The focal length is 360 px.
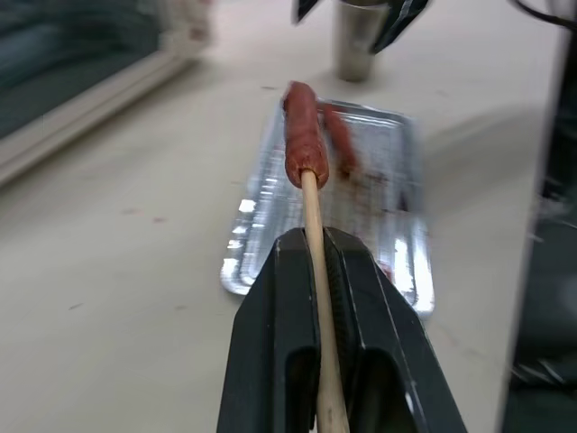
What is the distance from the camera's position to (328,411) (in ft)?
0.205

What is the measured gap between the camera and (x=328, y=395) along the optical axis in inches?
2.52

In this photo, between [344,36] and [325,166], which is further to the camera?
[344,36]

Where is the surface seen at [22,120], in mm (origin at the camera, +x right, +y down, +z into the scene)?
(-207, -78, 273)

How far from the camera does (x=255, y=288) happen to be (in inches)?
2.86

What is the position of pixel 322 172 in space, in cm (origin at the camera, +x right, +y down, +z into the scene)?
(1.2, -1.7, 12.6)

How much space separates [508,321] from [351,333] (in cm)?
21.5

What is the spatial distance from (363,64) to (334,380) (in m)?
0.380

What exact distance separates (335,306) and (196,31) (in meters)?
0.382

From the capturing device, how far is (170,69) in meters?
0.362

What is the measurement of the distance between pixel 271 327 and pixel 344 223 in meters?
0.219

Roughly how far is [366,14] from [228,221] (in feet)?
0.800

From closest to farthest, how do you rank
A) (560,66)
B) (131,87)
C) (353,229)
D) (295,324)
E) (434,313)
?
(295,324), (434,313), (353,229), (131,87), (560,66)

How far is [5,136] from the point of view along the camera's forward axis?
267 mm

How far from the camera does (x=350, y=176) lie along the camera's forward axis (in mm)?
305

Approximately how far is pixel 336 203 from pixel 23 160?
0.251 m

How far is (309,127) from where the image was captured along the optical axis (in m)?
0.144

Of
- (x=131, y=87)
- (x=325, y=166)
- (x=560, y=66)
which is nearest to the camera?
(x=325, y=166)

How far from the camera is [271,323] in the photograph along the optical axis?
0.204 ft

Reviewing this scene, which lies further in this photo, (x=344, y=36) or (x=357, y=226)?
(x=344, y=36)

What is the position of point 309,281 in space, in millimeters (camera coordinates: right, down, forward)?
(4, 12, 70)

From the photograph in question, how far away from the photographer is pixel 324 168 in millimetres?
127
